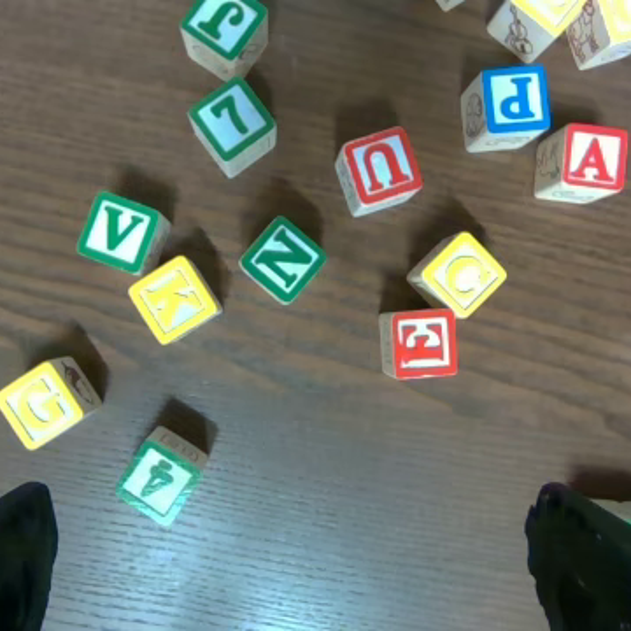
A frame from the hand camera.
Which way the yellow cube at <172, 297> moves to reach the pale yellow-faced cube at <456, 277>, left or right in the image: right.
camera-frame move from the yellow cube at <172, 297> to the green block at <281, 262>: 5 cm to the right, 2 cm up and 0 cm forward
